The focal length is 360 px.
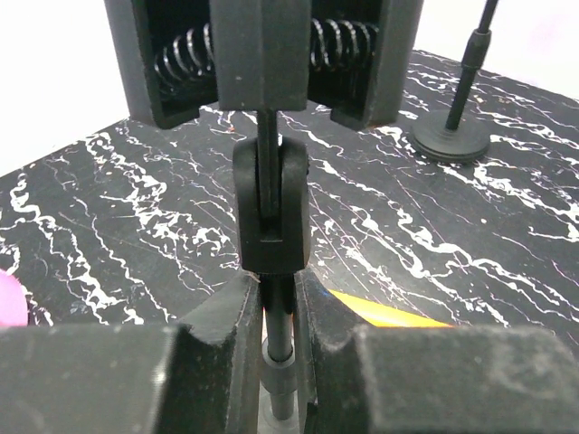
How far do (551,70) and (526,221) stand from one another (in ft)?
1.104

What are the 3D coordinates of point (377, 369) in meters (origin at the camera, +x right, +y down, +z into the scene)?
(0.009, 0.015, 0.034)

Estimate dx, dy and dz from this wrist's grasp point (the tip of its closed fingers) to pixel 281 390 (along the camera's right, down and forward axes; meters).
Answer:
(0.001, 0.066, 0.026)

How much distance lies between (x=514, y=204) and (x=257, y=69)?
1.500ft

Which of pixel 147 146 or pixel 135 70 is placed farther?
pixel 147 146

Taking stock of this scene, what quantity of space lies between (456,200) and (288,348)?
359 mm

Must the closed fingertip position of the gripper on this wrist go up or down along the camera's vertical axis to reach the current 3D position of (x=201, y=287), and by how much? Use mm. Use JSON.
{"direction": "down", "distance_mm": 54}

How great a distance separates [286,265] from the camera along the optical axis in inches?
3.89

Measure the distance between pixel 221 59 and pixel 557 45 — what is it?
703mm

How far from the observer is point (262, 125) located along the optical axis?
0.253 ft

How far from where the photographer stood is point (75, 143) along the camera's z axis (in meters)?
0.572

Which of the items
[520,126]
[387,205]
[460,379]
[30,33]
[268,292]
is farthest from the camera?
[520,126]

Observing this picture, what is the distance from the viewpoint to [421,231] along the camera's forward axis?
0.405m

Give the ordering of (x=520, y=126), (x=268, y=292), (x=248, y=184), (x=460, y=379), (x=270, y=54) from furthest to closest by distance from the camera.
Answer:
(x=520, y=126) > (x=268, y=292) > (x=248, y=184) > (x=270, y=54) > (x=460, y=379)

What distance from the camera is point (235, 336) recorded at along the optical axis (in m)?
0.066

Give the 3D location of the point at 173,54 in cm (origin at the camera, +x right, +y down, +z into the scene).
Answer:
(-2.2, -3.2, 6.9)

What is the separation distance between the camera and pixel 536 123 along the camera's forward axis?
0.518m

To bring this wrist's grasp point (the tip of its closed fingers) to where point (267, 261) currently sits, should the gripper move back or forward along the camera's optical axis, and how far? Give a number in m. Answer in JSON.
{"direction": "back", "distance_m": 0.051}

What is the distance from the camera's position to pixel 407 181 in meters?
0.460

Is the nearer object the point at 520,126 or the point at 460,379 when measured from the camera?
the point at 460,379

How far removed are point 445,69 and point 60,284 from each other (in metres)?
0.693

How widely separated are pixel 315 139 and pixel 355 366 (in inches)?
20.02

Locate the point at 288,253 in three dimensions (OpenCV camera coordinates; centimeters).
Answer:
(0.1, 0.9, 9.6)

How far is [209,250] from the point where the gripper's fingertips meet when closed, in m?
0.274

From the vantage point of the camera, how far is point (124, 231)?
438 millimetres

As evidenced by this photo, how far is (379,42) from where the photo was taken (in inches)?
2.55

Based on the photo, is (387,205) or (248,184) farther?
(387,205)
